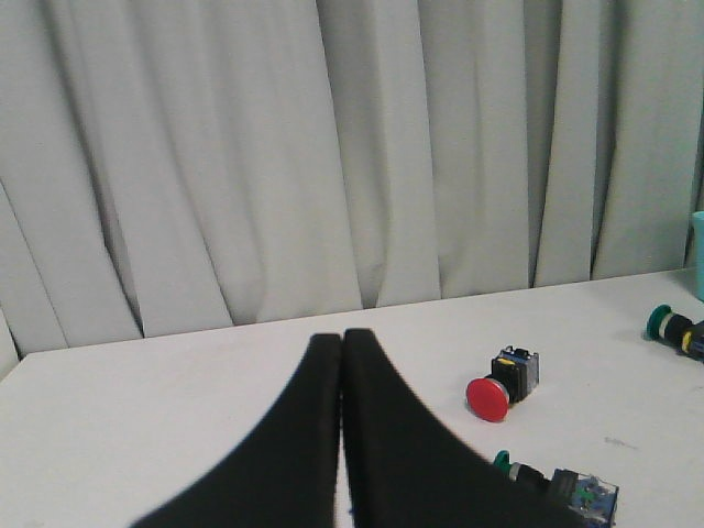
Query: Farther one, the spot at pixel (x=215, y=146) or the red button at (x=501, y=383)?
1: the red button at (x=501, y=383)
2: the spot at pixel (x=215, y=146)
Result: 2
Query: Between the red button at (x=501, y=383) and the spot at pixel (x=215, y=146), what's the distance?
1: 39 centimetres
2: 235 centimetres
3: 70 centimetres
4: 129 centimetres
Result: 1
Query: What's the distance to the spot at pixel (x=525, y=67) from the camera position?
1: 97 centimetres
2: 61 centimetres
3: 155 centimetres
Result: 2
